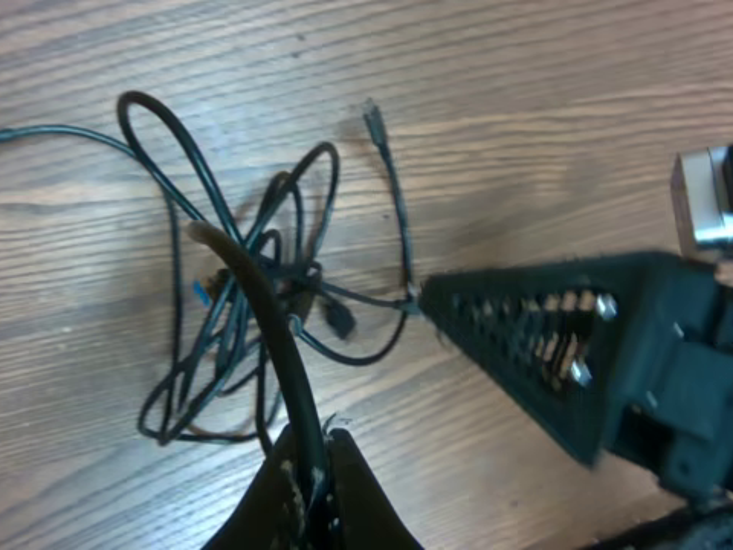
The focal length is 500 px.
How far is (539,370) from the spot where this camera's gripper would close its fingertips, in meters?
0.096

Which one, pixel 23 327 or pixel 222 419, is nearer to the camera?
pixel 23 327

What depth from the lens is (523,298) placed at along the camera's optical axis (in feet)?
0.570

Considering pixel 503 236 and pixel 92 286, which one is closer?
pixel 92 286

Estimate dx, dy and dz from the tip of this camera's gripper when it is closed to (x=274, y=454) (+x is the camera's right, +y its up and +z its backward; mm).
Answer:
(-6, 5, 17)

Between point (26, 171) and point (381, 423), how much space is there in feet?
0.913

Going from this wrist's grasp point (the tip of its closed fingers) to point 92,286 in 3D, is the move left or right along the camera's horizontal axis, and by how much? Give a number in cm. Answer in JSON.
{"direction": "left", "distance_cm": 15.4}

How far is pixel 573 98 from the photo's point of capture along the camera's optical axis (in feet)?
1.258

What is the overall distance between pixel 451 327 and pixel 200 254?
0.181m

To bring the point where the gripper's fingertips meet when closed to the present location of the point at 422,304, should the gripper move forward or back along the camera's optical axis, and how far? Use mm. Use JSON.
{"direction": "forward", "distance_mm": 98}

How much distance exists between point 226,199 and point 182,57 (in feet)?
0.287

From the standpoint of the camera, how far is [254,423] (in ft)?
1.071

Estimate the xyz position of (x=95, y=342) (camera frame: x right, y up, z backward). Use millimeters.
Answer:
(-164, -41, -287)

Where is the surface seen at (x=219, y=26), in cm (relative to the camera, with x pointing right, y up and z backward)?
(-8.9, 15.0, -29.2)

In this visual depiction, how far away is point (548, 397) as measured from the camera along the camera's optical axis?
0.521ft

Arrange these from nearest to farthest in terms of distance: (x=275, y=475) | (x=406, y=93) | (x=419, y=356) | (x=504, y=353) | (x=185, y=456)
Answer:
(x=275, y=475) < (x=504, y=353) < (x=185, y=456) < (x=406, y=93) < (x=419, y=356)

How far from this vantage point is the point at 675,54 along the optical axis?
41.1cm

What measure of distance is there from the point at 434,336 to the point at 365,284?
0.067m

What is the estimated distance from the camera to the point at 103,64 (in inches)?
10.73

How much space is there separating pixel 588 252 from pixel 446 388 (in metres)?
0.156

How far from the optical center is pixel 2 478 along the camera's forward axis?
0.907 ft

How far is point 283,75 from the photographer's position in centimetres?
30.9

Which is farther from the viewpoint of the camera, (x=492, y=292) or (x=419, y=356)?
(x=419, y=356)

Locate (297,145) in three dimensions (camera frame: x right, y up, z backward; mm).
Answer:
(-45, 83, -316)

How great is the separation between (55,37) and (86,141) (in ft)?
0.192

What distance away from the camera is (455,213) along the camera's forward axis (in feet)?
1.183

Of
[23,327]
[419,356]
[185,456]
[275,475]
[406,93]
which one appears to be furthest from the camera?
[419,356]
